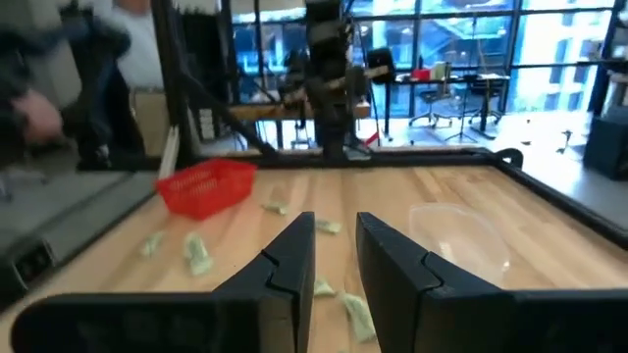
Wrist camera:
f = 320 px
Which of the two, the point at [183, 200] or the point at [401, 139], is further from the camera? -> The point at [401, 139].
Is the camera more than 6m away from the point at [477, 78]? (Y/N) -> N.
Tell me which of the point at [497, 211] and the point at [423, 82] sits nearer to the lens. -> The point at [497, 211].
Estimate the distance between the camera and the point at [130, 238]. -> 0.47m.
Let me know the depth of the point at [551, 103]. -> 4.07m.
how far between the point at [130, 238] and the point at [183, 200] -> 0.09m.
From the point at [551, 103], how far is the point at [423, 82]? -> 1.66m.
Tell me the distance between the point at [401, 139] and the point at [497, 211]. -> 3.48m.
